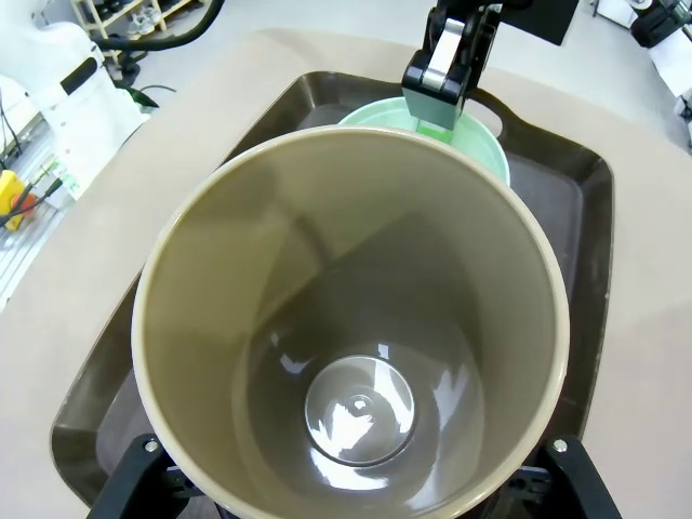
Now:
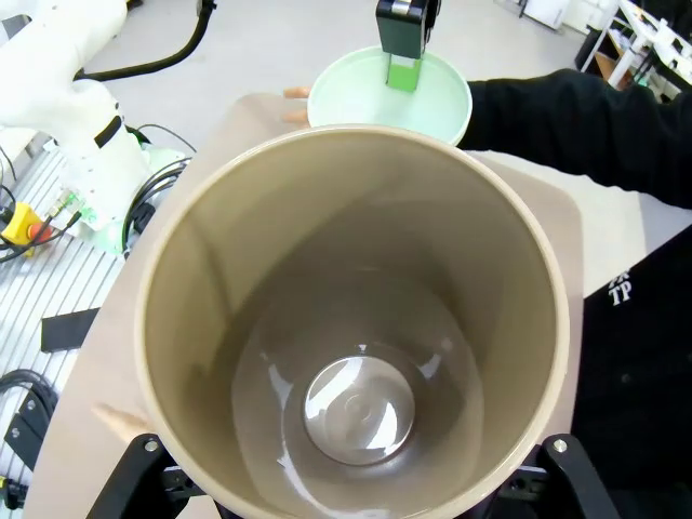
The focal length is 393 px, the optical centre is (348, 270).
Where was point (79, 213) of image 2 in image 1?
[60, 180]
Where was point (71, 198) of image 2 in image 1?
[54, 164]
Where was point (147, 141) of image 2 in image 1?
[154, 104]
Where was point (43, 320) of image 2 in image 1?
[9, 300]
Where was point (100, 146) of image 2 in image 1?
[68, 92]
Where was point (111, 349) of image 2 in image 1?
[19, 332]
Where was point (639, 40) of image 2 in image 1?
out of view
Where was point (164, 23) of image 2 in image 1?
[223, 22]
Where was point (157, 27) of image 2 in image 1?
[215, 26]
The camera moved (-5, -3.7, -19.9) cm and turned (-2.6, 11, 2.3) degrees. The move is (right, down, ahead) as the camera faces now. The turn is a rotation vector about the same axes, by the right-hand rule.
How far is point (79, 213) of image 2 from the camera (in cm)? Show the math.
In image 1: (60, 180)
Lens distortion: too large to triangulate
Estimated depth: about 57.0 cm
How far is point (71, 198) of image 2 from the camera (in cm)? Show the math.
In image 1: (54, 164)
Lens distortion: too large to triangulate
Estimated depth: about 56.5 cm
